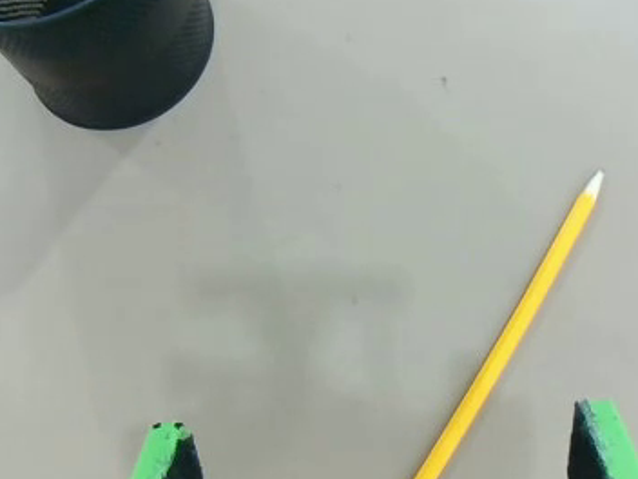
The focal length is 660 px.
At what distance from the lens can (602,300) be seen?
0.830 feet

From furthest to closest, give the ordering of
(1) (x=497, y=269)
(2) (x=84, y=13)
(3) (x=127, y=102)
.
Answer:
(1) (x=497, y=269) > (3) (x=127, y=102) > (2) (x=84, y=13)

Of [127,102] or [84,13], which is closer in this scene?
[84,13]

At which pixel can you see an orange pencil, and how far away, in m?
(492, 369), 0.242 m

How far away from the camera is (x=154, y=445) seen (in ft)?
0.40

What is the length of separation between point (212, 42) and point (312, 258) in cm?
9.8

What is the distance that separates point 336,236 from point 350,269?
0.045ft

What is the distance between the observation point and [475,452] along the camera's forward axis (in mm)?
242

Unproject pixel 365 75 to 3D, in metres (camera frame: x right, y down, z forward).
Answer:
(0.018, -0.067, 0.260)

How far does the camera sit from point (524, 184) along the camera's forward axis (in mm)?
258

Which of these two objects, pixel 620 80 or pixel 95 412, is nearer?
pixel 95 412

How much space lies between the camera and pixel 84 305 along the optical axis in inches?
9.49

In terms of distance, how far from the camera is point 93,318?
0.24 meters

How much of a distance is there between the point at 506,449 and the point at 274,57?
0.598 feet

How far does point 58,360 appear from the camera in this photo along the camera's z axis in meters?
0.24

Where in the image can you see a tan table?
[338, 191]

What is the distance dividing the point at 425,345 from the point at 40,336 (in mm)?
149

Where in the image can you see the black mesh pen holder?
(129,62)

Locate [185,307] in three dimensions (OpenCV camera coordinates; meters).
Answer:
(-0.050, 0.025, 0.243)

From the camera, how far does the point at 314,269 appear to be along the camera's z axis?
0.25m
